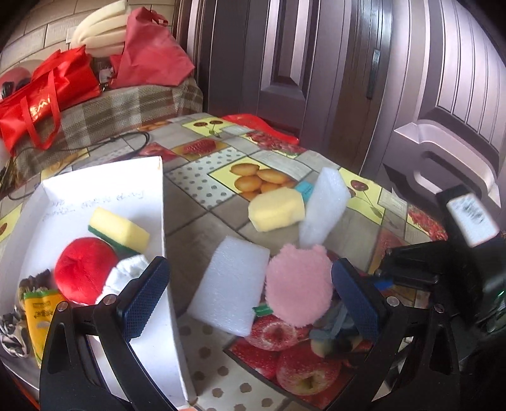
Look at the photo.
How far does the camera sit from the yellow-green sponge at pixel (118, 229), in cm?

Maybe 15.3 centimetres.

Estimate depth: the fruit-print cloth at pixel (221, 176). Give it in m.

It's about 0.307 metres away.

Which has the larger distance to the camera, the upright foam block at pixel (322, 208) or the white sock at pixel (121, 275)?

The upright foam block.

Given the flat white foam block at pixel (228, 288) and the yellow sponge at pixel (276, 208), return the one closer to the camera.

It's the flat white foam block.

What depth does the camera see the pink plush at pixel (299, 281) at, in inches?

I'd say 5.7 inches.

